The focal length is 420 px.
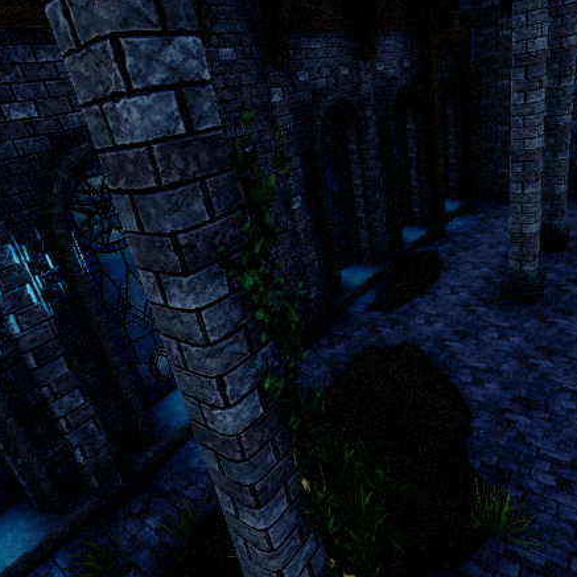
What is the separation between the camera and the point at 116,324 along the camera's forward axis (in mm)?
6292

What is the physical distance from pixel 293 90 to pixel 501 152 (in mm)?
10564

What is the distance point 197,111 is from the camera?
75.8 inches

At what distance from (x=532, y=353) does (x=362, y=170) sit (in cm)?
526

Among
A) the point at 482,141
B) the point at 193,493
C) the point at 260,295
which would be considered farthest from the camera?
the point at 482,141

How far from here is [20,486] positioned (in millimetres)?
5522

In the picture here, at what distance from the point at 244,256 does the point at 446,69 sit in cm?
1348

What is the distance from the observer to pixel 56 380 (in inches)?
209

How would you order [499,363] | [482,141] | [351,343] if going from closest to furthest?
[499,363] → [351,343] → [482,141]

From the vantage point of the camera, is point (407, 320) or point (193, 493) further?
point (407, 320)

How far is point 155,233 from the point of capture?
1993 millimetres

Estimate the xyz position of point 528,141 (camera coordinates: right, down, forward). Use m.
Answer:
(4.45, -2.71, 7.52)

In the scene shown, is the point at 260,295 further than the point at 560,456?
No

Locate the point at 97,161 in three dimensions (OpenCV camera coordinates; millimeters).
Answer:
(-2544, -1701, 5782)

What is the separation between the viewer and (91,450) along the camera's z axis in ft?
18.9

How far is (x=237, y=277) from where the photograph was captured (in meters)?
2.13

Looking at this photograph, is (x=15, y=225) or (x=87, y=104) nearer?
(x=87, y=104)

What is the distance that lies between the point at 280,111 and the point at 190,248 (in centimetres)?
631

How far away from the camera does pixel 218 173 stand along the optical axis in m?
2.05

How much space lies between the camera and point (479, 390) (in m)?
6.69

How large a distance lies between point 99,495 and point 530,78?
31.0 feet

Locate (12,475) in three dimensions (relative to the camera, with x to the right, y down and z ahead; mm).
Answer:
(-3386, 2308, 5452)

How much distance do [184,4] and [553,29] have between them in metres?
10.5
